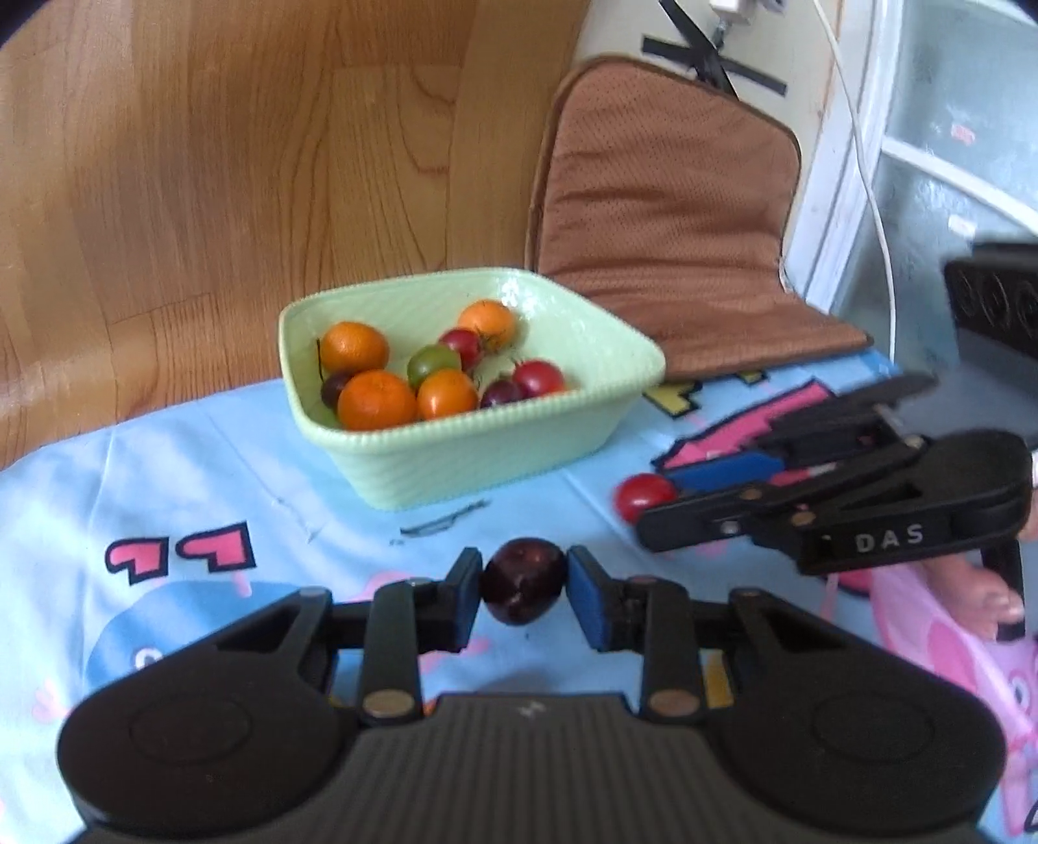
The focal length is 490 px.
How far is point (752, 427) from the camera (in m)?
0.285
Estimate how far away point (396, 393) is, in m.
0.223
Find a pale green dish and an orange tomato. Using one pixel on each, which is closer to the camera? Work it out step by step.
Pale green dish: at (416, 464), depth ~ 18.0 cm
Orange tomato: at (448, 391), depth ~ 23.2 cm
Comparison: 18.0 < 23.2
Closer to the camera: pale green dish
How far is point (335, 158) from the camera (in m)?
0.257
